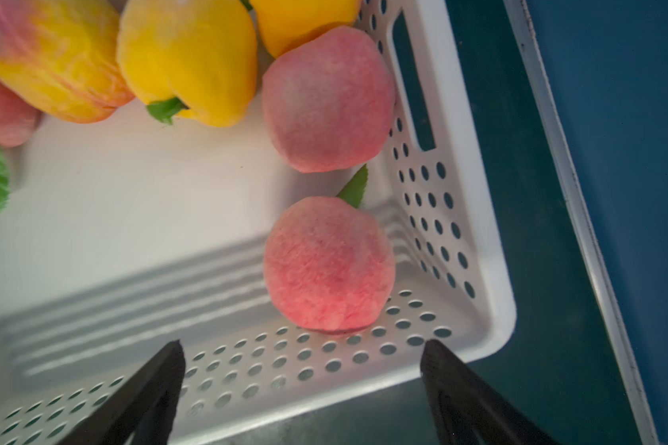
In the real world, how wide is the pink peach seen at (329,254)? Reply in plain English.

About 7.2 centimetres, judging by the image.

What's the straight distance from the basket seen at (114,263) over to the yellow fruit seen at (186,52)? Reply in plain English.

The distance is about 15.2 centimetres.

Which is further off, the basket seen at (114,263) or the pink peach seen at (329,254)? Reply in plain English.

Probably the basket.

